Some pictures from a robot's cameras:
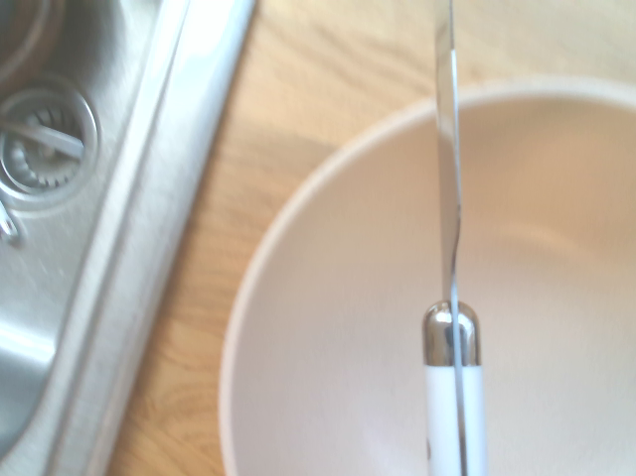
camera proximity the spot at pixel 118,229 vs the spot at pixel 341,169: The spot at pixel 341,169.
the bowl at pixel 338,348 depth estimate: 25cm.
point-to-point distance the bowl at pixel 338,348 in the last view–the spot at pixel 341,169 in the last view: 8cm.
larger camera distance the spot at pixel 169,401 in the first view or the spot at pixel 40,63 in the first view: The spot at pixel 40,63 in the first view.
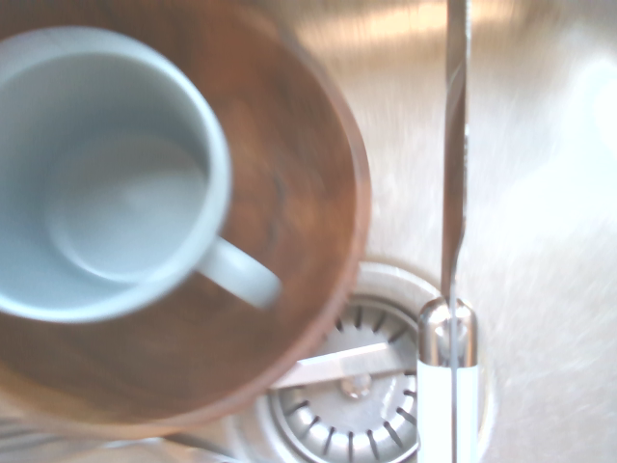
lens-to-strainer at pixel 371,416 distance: 27cm.
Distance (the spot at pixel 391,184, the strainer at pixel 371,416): 11cm.
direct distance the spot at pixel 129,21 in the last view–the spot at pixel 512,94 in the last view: 18cm.
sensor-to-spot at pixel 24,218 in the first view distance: 51cm.
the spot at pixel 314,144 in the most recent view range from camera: 25cm.
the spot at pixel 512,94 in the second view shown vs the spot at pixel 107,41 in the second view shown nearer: The spot at pixel 107,41 in the second view shown.
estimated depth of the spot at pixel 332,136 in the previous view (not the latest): 27cm.
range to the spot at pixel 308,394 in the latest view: 27cm.
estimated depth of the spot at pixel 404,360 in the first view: 26cm.
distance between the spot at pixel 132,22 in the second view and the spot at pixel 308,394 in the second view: 19cm.
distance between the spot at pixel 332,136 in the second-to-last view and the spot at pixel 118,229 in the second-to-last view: 11cm.
